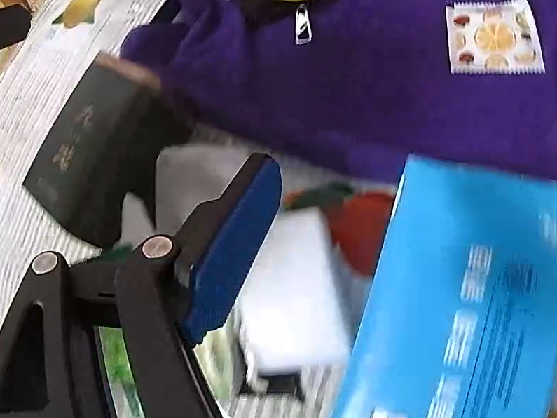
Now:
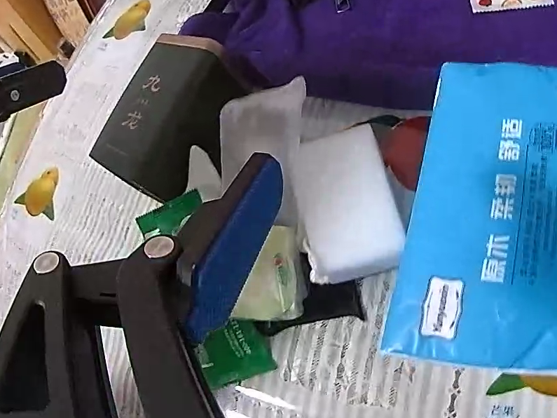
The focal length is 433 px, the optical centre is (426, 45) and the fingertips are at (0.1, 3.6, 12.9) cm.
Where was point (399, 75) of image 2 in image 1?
[357, 147]
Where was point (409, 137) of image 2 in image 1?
[364, 215]
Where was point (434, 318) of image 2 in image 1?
out of view
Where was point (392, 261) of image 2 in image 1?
[334, 362]
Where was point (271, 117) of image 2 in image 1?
[209, 179]
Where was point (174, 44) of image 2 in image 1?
[112, 69]
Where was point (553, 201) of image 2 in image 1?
[515, 348]
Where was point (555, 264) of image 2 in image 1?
[507, 411]
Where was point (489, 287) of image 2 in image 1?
out of view
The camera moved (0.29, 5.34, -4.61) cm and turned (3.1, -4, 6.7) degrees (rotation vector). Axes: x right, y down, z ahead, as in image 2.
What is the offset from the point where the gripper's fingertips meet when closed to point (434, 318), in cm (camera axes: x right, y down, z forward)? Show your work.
Match in image 1: out of view, so can't triangulate
Estimated depth ≈ 15.3 cm
Right of the camera ≈ 0.3 cm
Down from the camera ≈ 11.2 cm
Offset = (right, down, depth) − fingertips = (0.3, 11.2, 15.3) − (0.1, 3.6, 12.9) = (0.2, 7.6, 2.4) cm
If I closed now, would that point be between the fingertips? no
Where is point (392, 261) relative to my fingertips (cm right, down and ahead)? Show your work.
Match in image 1: (334, 362)
Lens distortion: too large to triangulate
Estimated depth ≈ 20.0 cm
Right of the camera ≈ -1.8 cm
Down from the camera ≈ 11.0 cm
Offset = (right, down, depth) − fingertips = (-1.8, 11.0, 20.0) − (0.1, 3.6, 12.9) = (-1.9, 7.4, 7.1) cm
If I closed now, would that point be between the fingertips? no
